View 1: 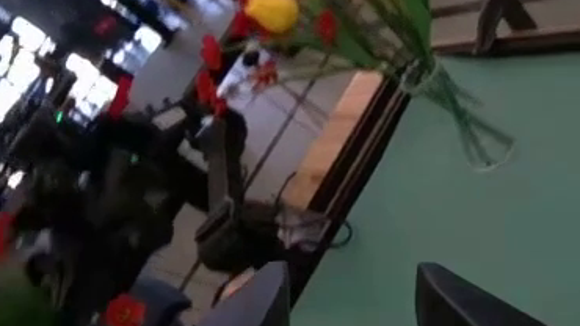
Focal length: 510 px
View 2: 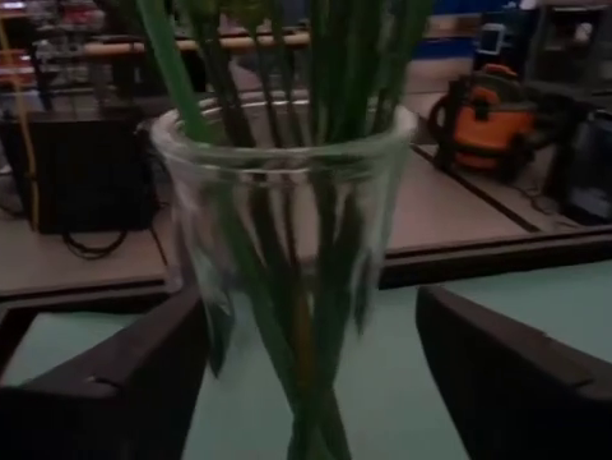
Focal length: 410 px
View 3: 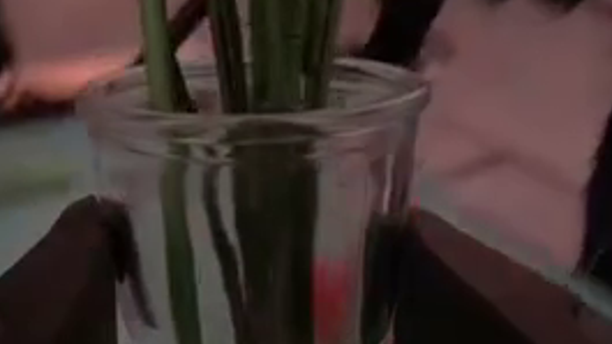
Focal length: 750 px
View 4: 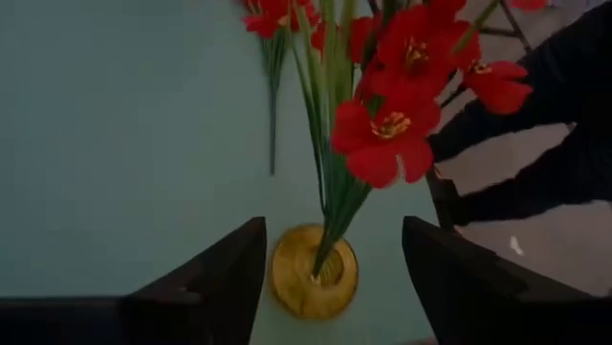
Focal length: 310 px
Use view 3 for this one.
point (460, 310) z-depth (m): 0.09
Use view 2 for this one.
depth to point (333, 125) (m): 0.09
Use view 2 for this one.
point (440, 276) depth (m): 0.27
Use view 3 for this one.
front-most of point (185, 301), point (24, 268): point (24, 268)
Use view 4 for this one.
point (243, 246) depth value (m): 0.08
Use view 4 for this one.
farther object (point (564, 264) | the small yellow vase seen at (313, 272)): point (564, 264)
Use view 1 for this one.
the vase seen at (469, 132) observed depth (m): 0.54
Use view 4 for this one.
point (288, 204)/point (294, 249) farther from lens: point (288, 204)
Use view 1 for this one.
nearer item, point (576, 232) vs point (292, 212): point (576, 232)
